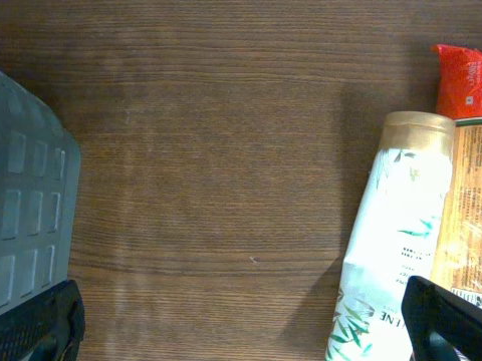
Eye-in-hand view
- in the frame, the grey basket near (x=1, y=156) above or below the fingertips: above
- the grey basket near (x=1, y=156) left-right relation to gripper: left
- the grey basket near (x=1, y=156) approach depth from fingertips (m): 0.09
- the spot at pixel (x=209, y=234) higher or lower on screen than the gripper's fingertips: higher
